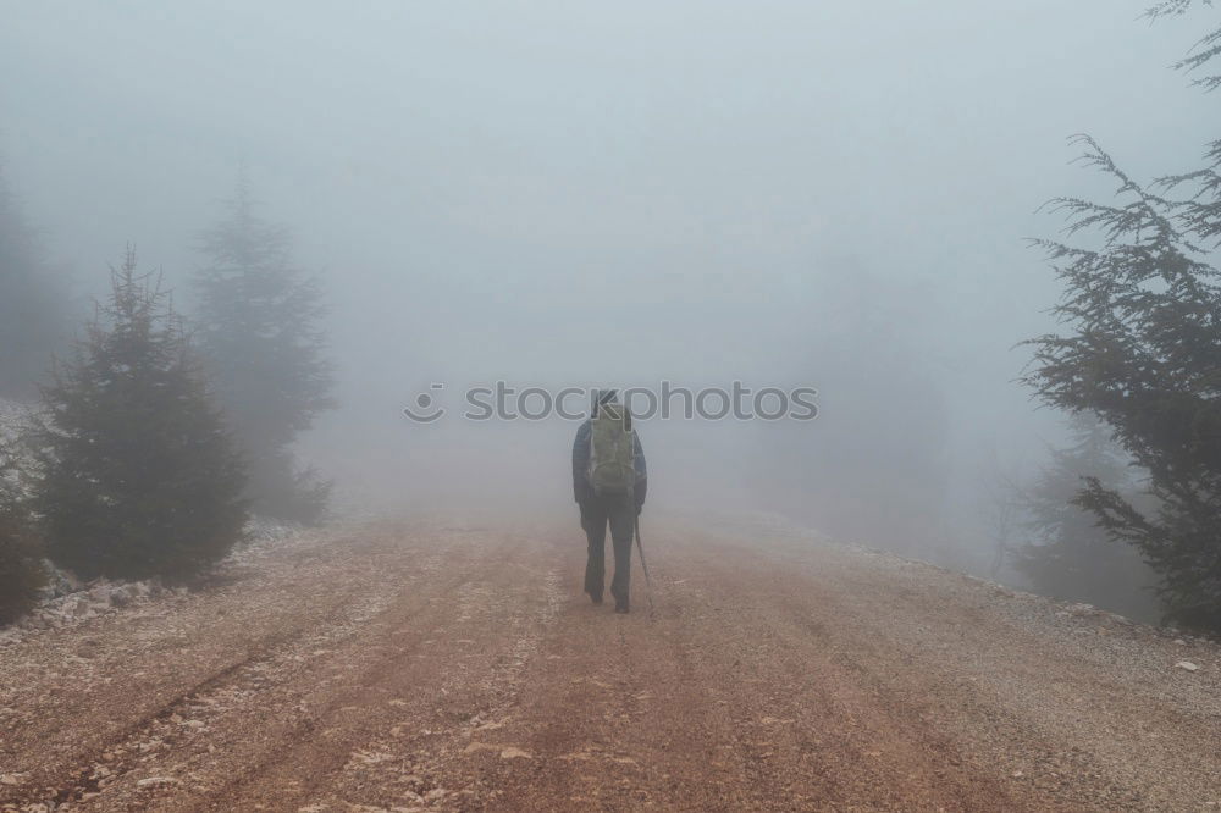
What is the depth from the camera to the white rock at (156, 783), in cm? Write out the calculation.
Edge pixels: (135, 783), (176, 780)
Actual span parallel to the image plane ~ 20.1 cm
Span in pixels = sqrt((176 - 135)**2 + (783 - 780)**2) = 41 px
Focal length ~ 680 px
Distance = focal length * actual span / span in pixels = 680 * 20.1 / 41 = 333.4 cm
